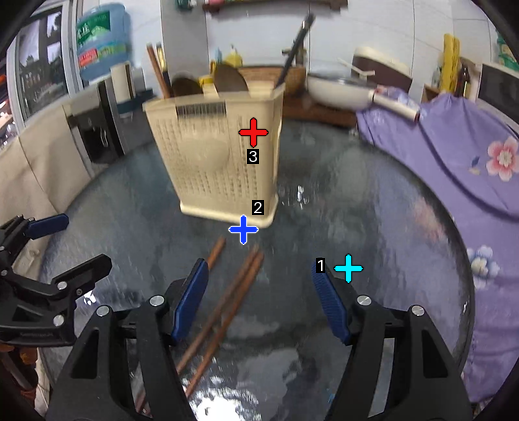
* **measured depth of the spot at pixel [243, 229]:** 24.8 cm
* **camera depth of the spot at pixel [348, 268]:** 20.0 cm
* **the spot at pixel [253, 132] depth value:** 16.5 cm
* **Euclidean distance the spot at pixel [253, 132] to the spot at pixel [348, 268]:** 17.2 cm
